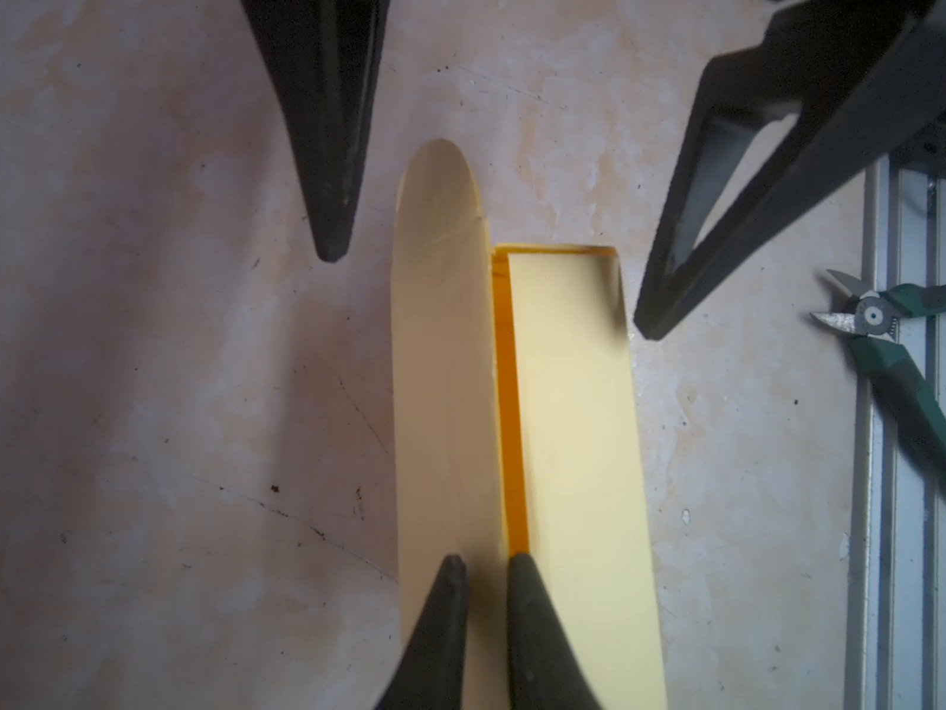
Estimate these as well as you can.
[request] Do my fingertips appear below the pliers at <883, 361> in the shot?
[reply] yes
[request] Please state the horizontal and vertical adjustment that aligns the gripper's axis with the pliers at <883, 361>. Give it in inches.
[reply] 9.3 to the right and 0.9 down
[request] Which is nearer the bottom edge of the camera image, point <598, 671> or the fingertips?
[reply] point <598, 671>
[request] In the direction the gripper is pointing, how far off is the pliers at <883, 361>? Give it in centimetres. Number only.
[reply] 14.5
